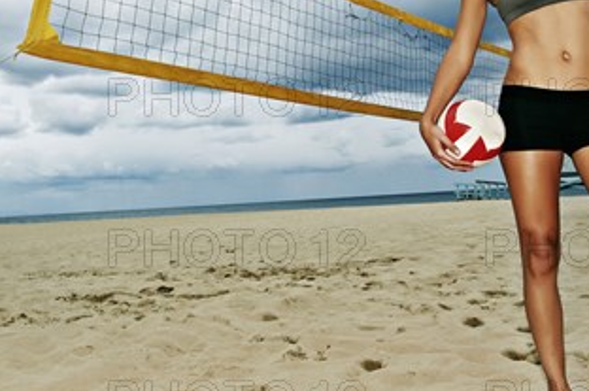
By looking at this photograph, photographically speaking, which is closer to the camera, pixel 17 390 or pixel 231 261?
pixel 17 390

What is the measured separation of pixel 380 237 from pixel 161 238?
4.06m

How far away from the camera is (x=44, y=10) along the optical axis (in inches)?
104

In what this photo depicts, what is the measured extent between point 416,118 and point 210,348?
6.56 feet

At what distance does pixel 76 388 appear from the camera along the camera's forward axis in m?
2.92

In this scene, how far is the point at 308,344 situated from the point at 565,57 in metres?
2.11

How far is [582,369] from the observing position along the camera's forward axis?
9.81 feet

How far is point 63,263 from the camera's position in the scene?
7.47 metres

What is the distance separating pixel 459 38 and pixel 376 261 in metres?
4.46

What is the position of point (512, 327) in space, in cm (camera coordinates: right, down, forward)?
(130, 78, 370)

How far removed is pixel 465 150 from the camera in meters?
2.17

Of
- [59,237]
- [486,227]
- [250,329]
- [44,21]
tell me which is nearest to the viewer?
[44,21]

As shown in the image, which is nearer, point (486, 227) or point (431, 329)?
point (431, 329)

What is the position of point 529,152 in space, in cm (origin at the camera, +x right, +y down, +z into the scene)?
(86, -16, 222)

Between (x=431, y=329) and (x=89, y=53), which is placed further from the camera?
(x=431, y=329)

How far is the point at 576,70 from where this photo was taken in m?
2.18

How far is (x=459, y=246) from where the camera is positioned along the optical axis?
7.35 m

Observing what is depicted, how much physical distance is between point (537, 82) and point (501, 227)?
7.50 m

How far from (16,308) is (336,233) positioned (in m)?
6.29

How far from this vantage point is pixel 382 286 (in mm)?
5152

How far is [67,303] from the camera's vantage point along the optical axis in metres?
4.89

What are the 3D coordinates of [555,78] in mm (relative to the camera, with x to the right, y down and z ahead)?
(954, -429, 2191)

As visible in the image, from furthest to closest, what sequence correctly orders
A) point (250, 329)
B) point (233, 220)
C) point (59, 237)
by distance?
point (233, 220) → point (59, 237) → point (250, 329)
